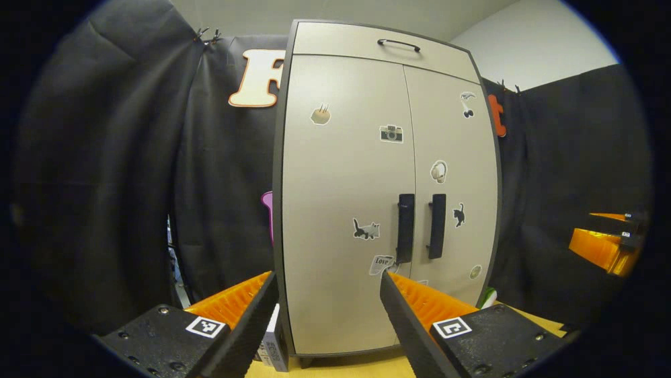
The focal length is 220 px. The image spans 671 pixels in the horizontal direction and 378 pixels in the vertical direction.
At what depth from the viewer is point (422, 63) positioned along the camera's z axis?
0.388 meters

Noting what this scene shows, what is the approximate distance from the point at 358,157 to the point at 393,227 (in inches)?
6.11

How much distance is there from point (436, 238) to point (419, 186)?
0.379 ft

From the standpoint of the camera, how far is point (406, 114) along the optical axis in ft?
1.232

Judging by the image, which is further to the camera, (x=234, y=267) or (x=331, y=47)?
(x=234, y=267)

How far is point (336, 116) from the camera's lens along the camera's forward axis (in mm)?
362

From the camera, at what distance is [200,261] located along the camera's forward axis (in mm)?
630

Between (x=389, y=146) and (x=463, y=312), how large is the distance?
0.334 m

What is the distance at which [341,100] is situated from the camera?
36.4cm

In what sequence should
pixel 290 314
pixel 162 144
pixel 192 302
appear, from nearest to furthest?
pixel 290 314, pixel 162 144, pixel 192 302

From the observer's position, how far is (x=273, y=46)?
25.60 inches

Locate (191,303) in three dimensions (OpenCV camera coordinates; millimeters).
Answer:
(-582, 541, 617)

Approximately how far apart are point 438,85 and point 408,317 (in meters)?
0.488

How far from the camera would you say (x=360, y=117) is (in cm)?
36.7

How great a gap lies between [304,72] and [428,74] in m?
0.275

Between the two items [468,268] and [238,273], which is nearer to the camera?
[468,268]

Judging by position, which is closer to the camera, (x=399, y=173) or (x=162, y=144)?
(x=399, y=173)

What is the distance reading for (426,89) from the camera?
1.258 feet

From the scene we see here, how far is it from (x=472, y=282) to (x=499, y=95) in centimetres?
99.3

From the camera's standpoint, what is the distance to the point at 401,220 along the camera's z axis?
362 mm

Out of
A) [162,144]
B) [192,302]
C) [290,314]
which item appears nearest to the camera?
[290,314]

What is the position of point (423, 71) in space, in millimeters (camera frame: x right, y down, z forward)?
(199, -295, 385)

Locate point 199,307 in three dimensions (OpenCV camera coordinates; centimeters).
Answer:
(-7.2, 7.3, 8.1)
